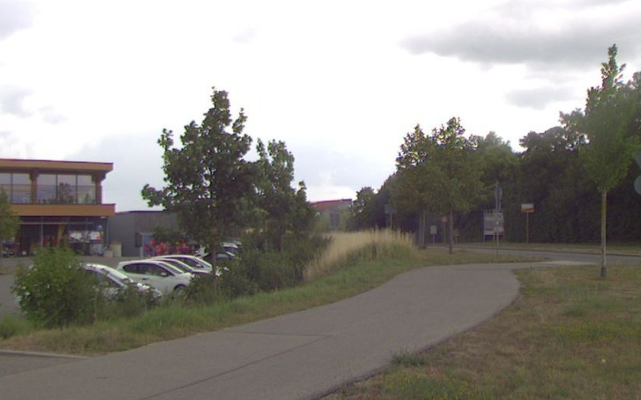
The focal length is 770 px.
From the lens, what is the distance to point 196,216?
20633 millimetres

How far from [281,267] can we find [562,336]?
52.9ft

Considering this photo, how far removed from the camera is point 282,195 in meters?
34.8

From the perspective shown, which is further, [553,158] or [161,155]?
[553,158]

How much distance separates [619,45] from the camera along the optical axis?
18095 mm

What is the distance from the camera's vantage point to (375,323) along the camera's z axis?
10171mm

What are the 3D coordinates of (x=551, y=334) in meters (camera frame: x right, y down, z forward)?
(2.69, 1.51, 8.90)

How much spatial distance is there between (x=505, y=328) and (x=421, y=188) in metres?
31.0

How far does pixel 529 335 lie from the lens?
8.83 m

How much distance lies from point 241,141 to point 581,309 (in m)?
11.1

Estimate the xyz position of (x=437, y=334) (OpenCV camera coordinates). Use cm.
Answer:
(137, 152, 897)

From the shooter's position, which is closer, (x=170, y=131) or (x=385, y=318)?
(x=385, y=318)

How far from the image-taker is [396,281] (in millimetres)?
17640

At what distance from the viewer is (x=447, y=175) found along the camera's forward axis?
116 feet

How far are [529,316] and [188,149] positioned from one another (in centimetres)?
1153

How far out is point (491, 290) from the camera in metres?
14.7

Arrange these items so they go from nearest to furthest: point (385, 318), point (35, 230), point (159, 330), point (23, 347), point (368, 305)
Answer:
point (23, 347), point (159, 330), point (385, 318), point (368, 305), point (35, 230)

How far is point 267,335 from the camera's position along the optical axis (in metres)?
9.35

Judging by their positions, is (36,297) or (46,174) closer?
(36,297)

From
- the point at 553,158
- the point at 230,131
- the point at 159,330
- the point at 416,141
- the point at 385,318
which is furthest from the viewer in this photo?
the point at 553,158

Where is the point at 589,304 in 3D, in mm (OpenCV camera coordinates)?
(3832, 1438, 10898)

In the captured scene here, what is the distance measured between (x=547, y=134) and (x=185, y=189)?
56888 mm

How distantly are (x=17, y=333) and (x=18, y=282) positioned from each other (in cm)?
296
